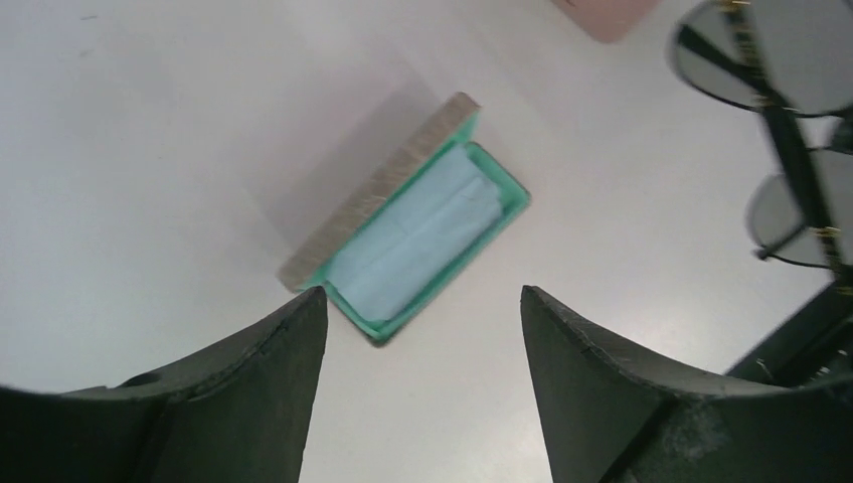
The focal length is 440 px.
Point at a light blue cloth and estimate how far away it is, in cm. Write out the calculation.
Position in the image: (431, 223)
Edge pixels: (348, 301), (483, 175)
Size in pixels = √((483 − 348)² + (301 − 175)²) = 185 px
True size ≈ 14.2 cm
Depth = focal length × true size / size in pixels = 440 × 14.2 / 185 = 33.8 cm
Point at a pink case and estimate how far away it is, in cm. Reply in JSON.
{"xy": [609, 25], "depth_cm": 34.6}
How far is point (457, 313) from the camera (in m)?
0.329
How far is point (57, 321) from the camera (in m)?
0.338
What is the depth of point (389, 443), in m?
0.322
